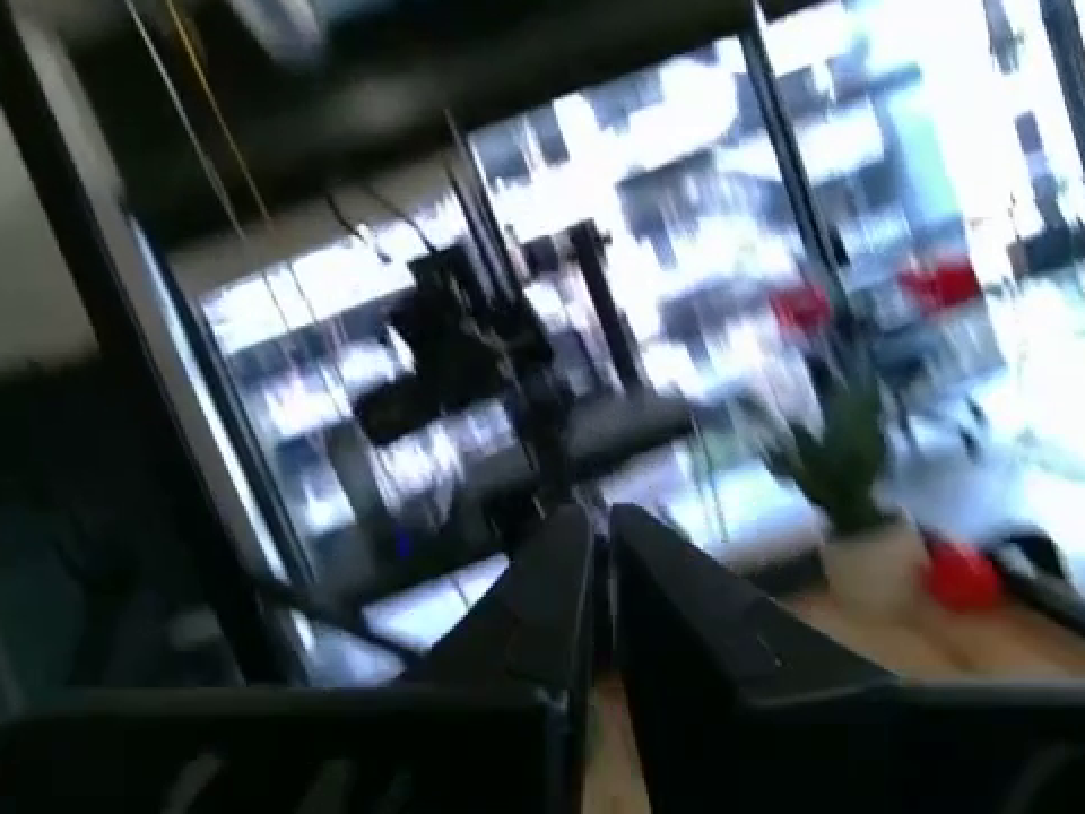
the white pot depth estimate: 0.71 metres
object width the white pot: 0.10 metres
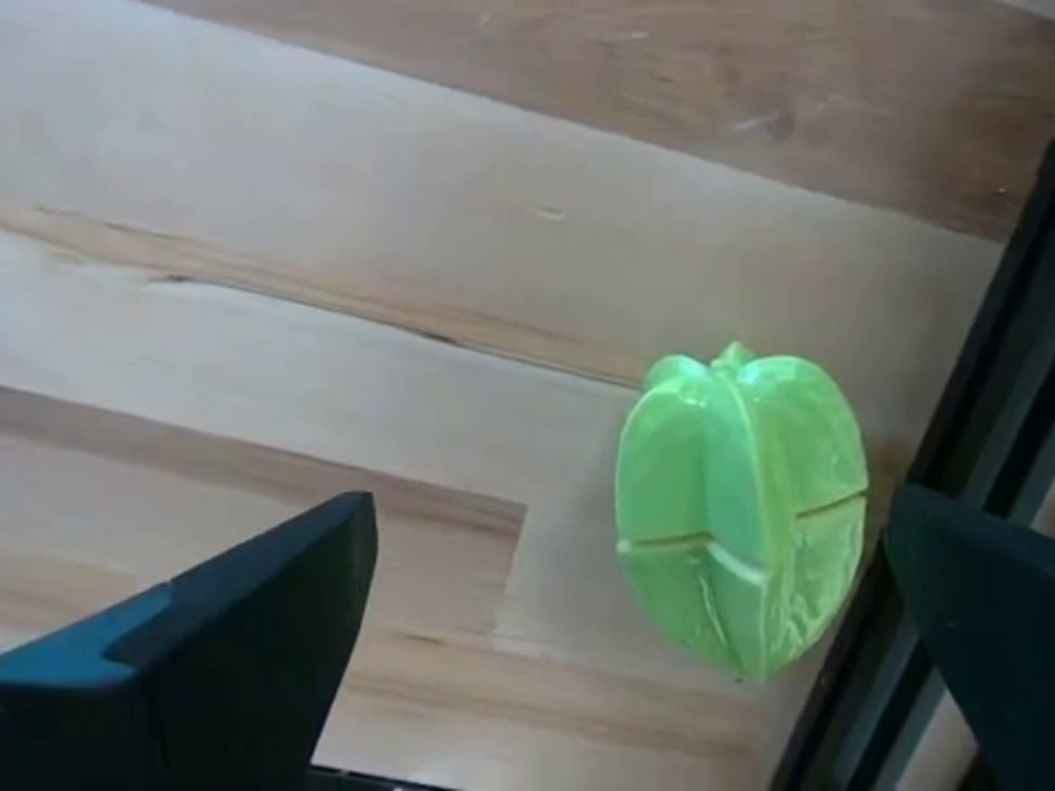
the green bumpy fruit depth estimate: 0.13 metres
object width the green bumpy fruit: 0.05 metres
